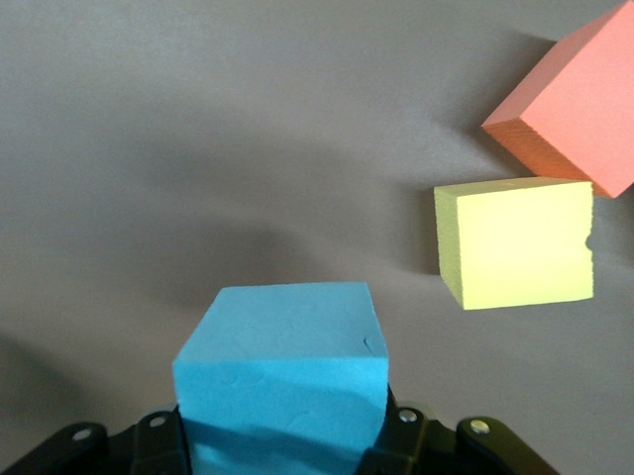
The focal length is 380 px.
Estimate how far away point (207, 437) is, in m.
0.11
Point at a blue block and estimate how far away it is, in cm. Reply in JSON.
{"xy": [280, 370], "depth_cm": 10.2}
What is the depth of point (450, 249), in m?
0.21
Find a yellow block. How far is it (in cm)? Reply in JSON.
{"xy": [513, 249], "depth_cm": 18.7}
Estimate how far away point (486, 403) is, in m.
0.27
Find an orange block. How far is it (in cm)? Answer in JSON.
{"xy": [565, 121], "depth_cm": 17.2}
